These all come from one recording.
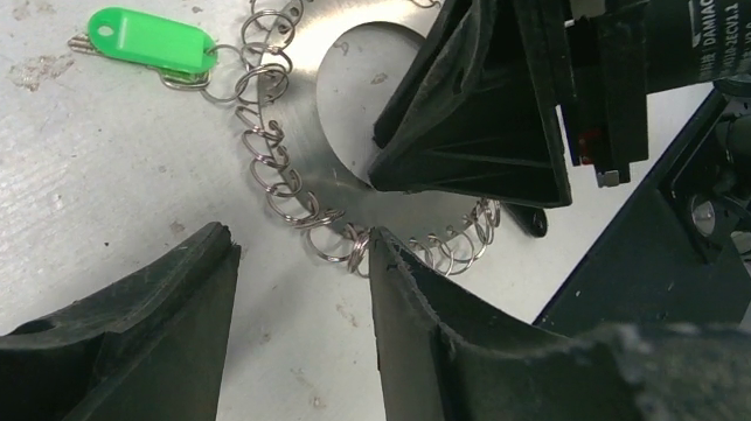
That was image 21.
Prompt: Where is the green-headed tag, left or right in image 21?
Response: Left

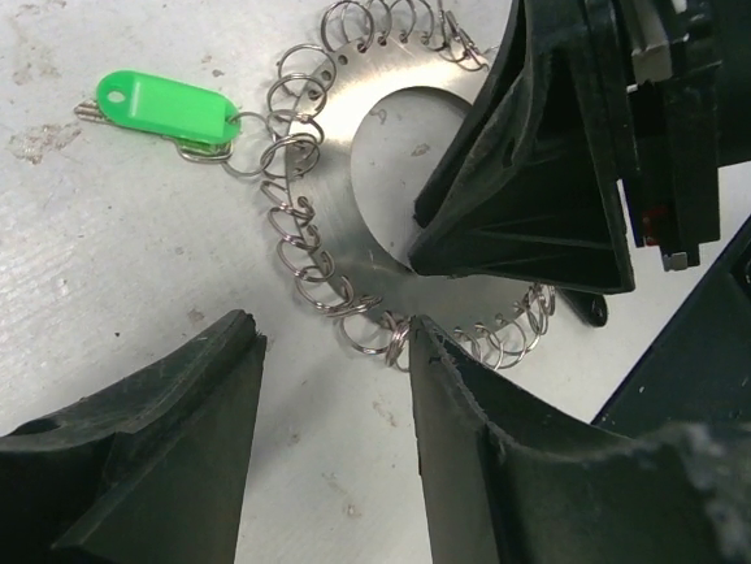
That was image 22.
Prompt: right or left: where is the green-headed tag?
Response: Left

